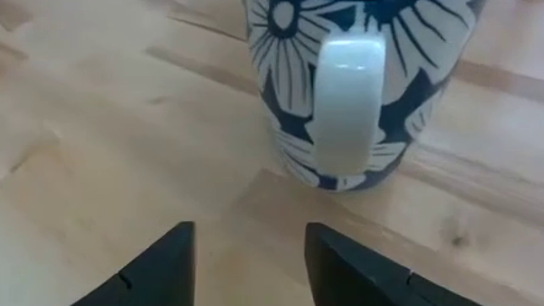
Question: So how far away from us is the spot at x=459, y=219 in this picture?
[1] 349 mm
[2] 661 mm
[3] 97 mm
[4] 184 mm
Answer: 4

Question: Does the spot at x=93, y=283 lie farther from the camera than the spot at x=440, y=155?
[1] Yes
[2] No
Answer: 2

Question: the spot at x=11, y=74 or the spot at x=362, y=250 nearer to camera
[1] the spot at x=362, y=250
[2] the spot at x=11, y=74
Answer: 1

